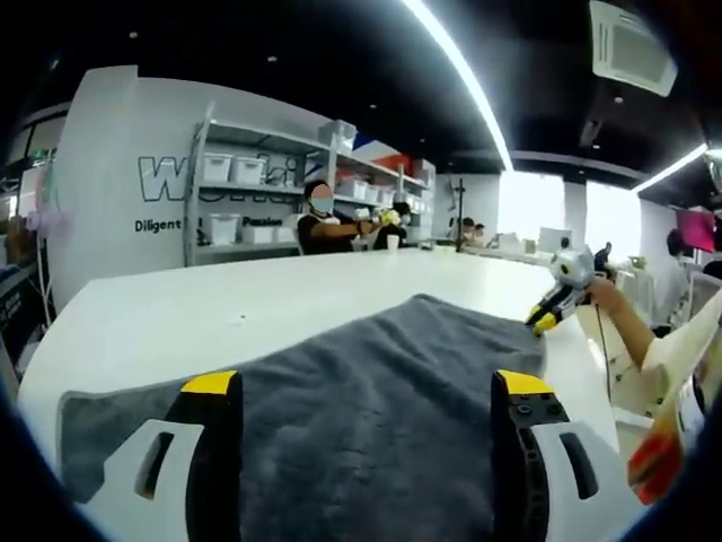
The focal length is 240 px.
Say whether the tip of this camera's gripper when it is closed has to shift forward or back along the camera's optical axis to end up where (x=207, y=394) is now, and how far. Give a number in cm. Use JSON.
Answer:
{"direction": "back", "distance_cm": 4.8}

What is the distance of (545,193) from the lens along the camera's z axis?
4598 millimetres

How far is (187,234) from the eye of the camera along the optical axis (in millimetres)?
1938

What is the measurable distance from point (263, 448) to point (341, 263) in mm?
926

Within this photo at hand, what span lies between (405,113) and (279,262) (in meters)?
3.571

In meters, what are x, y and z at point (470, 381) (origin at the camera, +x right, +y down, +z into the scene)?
(0.127, 0.133, 0.247)

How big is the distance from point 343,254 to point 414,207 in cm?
340.3

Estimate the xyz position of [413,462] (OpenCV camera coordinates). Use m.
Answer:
(0.037, 0.148, 0.138)

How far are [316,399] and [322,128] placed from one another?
332.7cm

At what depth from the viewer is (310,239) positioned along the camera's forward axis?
66.98 inches

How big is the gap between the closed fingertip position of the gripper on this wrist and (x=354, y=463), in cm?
9.5

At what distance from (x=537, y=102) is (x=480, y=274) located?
3440mm

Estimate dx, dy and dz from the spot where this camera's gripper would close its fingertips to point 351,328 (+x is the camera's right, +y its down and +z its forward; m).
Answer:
(-0.020, 0.042, 0.255)

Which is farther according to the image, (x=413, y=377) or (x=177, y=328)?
(x=177, y=328)

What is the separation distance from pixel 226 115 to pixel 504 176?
6.315 m

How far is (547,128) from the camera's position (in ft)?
9.181

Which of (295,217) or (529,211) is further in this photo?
(529,211)

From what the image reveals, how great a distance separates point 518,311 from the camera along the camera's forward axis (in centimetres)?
51.3

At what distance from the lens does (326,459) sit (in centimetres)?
13.8

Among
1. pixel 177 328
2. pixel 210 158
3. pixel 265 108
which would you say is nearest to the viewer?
pixel 177 328

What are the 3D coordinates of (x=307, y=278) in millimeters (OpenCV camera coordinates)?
(-184, 25, 743)

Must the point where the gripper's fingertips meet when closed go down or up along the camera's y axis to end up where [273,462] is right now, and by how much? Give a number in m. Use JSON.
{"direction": "down", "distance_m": 0.091}

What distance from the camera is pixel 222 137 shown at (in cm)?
183.3

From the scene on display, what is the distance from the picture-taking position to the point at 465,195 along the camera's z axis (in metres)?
6.017

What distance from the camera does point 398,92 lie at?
264.0 centimetres

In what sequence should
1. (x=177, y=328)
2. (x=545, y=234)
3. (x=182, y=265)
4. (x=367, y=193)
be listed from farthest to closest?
1. (x=545, y=234)
2. (x=367, y=193)
3. (x=182, y=265)
4. (x=177, y=328)

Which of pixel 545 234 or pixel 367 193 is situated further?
pixel 545 234
